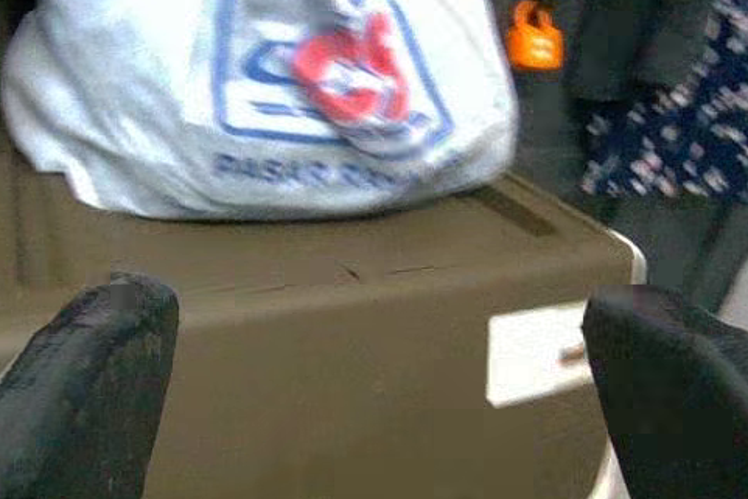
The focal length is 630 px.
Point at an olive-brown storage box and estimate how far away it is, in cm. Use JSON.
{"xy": [302, 423], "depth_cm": 32.3}
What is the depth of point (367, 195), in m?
0.409
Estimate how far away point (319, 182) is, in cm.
39.2
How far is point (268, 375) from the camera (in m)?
0.307
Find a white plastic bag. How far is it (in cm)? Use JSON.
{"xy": [255, 66], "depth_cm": 36.1}
